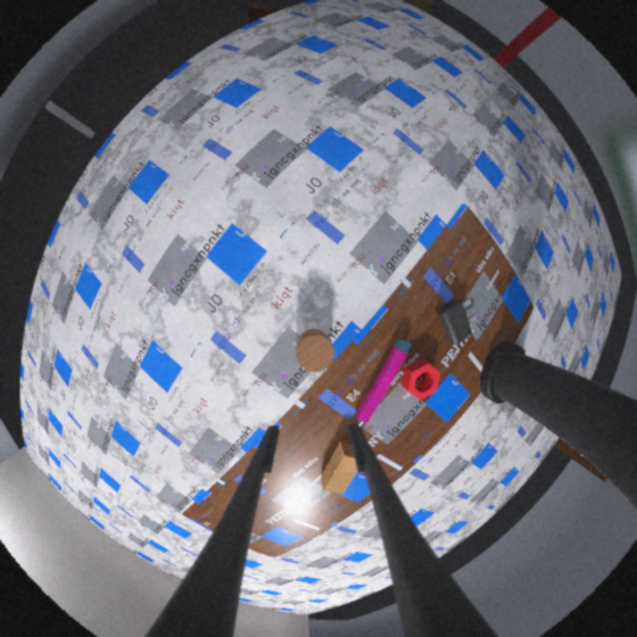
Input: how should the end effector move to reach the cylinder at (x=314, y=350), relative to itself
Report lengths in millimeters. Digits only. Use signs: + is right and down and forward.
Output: (2, -7, 114)
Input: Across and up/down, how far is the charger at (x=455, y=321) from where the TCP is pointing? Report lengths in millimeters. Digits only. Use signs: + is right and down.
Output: (157, -31)
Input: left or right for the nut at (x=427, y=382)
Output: right
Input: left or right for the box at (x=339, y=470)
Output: right
